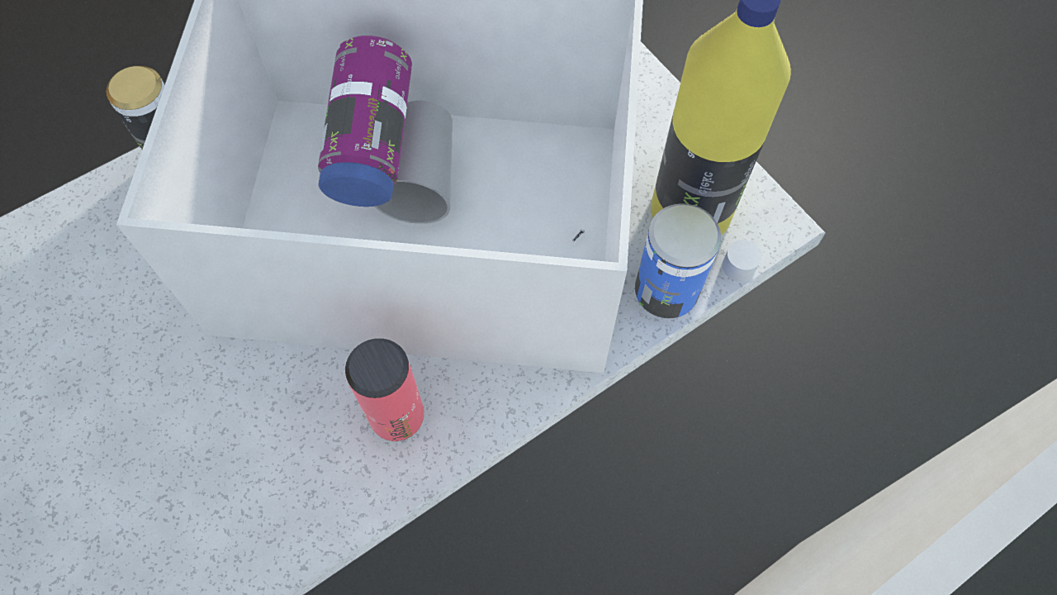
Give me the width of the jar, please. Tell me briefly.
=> Something like 72 mm.
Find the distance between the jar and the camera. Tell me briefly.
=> Depth: 817 mm.
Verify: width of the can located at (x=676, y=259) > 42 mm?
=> yes
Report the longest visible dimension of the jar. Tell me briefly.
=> It's about 163 mm long.
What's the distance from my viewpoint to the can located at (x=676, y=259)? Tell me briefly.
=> I'd estimate 791 mm.
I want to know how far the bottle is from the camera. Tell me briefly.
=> Looks like 735 mm.
